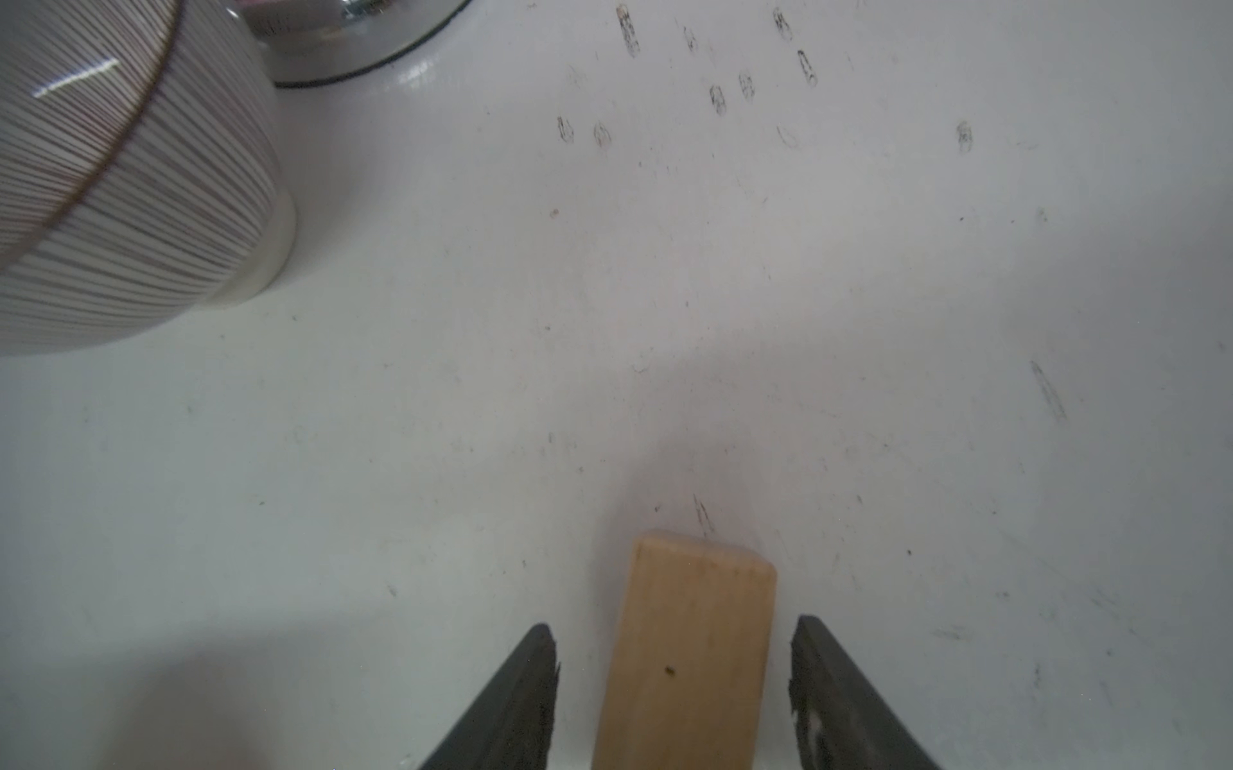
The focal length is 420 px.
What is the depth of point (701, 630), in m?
0.083
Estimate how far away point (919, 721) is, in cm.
10.2
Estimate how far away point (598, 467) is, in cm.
12.0
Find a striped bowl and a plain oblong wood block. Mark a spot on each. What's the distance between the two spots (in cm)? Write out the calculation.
Striped bowl: pixel (182, 140), depth ≈ 8.6 cm
Plain oblong wood block: pixel (687, 672), depth ≈ 8.2 cm
Gap in the image plane ≈ 14.1 cm
Depth gap = 8.6 - 8.2 = 0.4 cm
Straight-line distance = sqrt(gap in the image plane^2 + depth gap^2) = sqrt(14.1^2 + 0.4^2) = 14.1 cm
